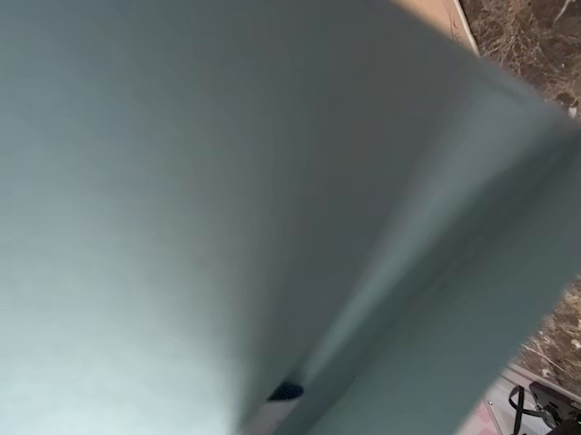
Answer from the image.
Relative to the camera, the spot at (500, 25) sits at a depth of 34cm.
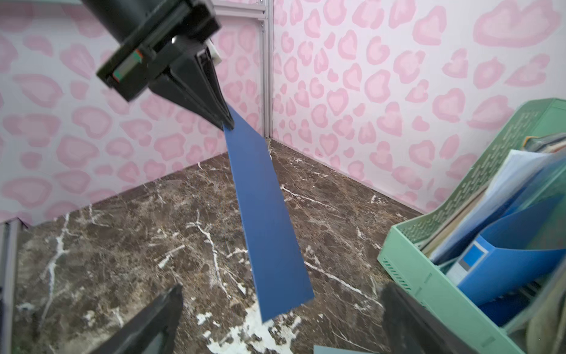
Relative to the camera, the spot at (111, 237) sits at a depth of 43cm.
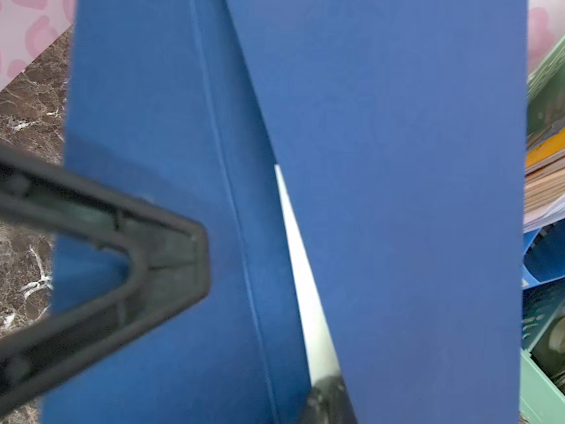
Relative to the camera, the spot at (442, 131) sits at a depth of 9cm.
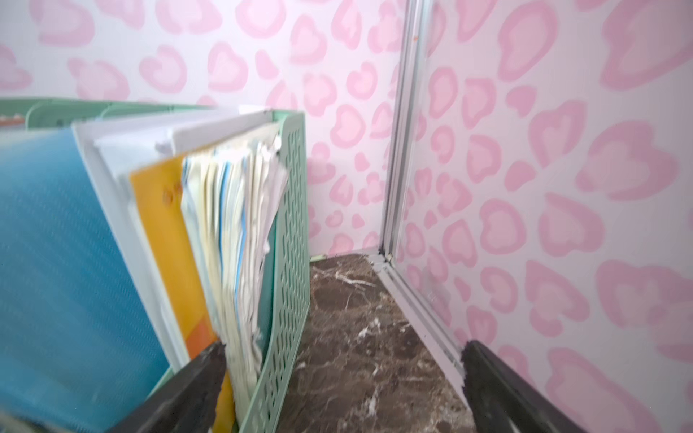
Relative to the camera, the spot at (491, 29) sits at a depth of 31cm.
